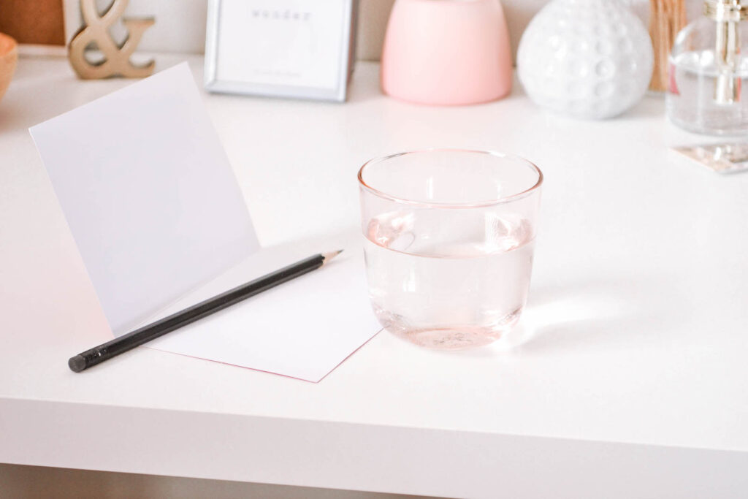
### Measure the glass base for me, longest side.
62 millimetres

### From end to end, how long is the glass rim?
87 millimetres

### Width of the folded white card at (188,234) please.
96 millimetres

### teleop here, will the glass of water at (449,243) fit between the pads at 200 millimetres open?
yes

### Can you tell how far the black pencil is from the camera?
679 millimetres

### Would a ruler show the black pencil as wider than 20 millimetres?
no

